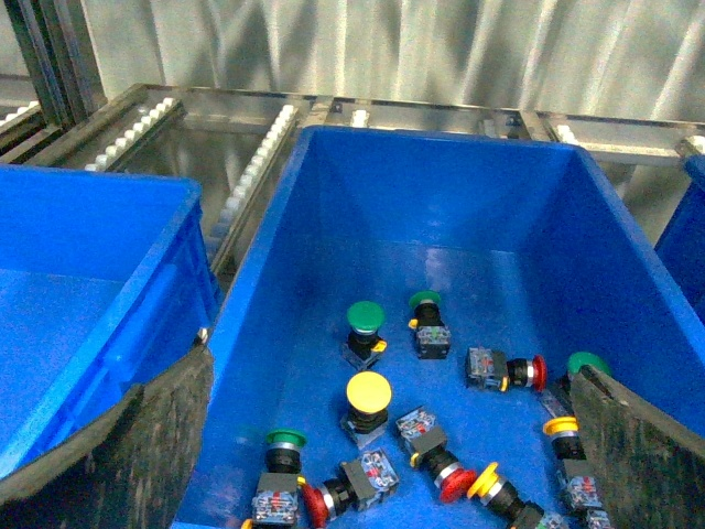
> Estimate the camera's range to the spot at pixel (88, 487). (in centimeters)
6.6 cm
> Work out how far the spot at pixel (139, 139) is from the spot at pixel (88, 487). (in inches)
38.3 in
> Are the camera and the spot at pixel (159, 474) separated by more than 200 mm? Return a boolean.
false
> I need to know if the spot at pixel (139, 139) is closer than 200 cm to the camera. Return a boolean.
true
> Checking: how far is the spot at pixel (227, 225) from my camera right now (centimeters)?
61.8 cm
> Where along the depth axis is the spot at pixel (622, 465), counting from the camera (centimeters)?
8.4 cm
